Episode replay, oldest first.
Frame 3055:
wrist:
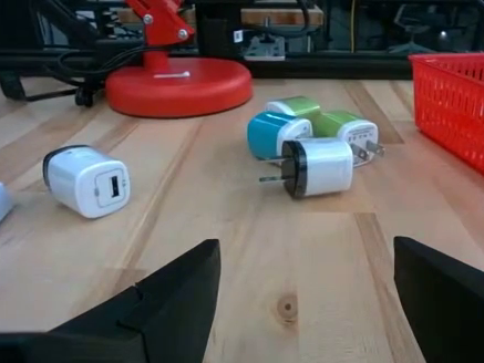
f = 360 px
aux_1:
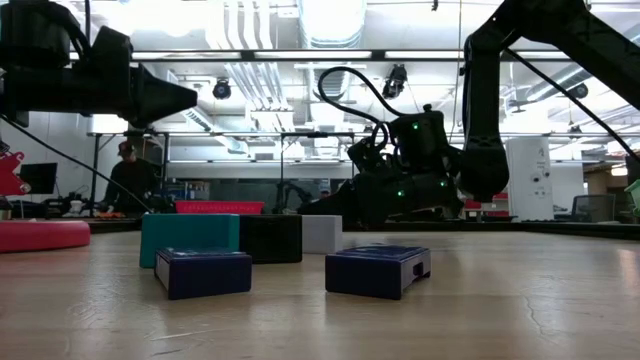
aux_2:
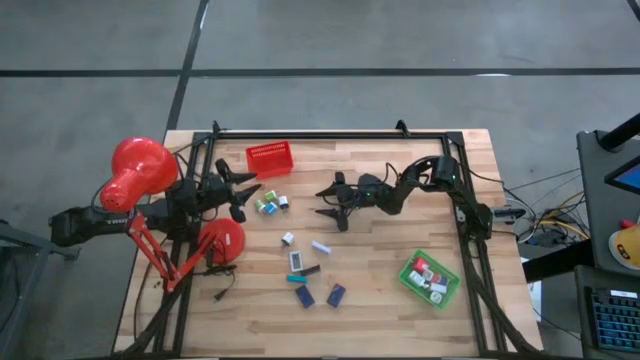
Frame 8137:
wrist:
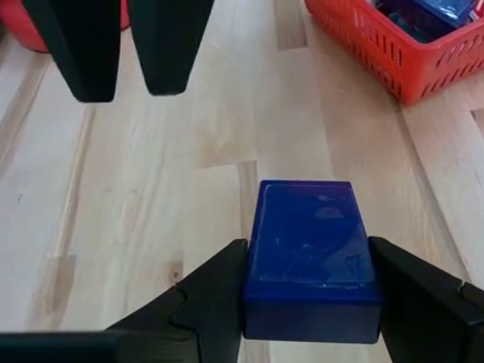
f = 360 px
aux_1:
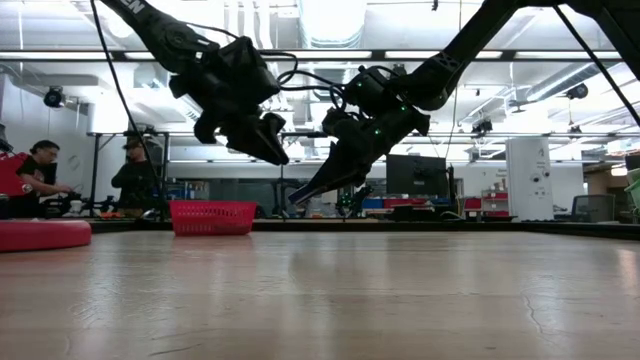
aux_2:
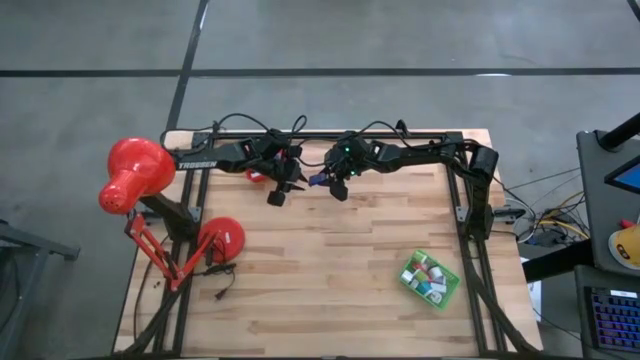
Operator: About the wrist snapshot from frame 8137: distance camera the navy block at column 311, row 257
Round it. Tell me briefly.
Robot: Maybe 4 in.
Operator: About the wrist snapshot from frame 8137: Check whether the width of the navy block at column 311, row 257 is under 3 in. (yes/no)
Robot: Yes
